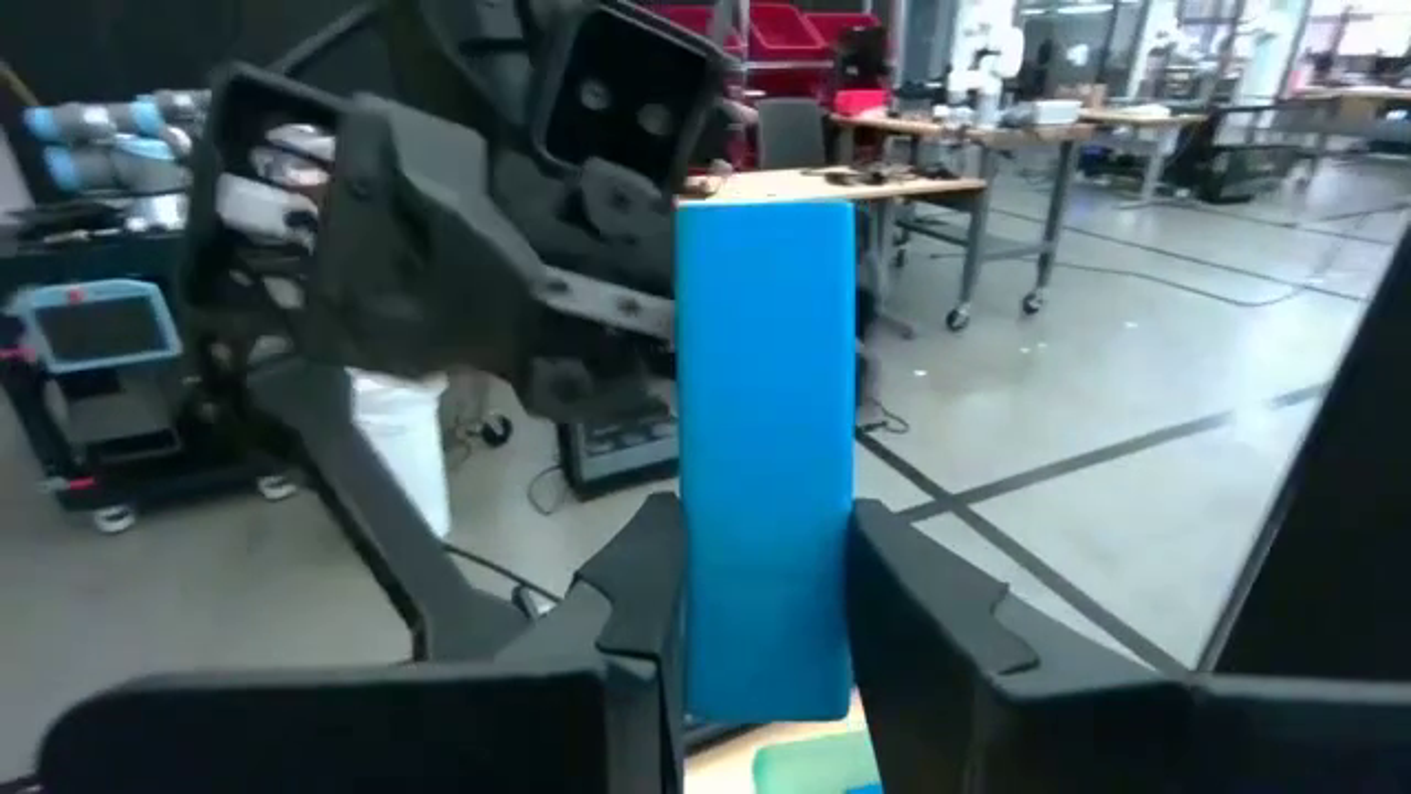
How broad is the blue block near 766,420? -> About 2.2 centimeters.
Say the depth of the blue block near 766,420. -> Close to 9.3 centimeters.
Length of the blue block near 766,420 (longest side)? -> Estimated 6.9 centimeters.
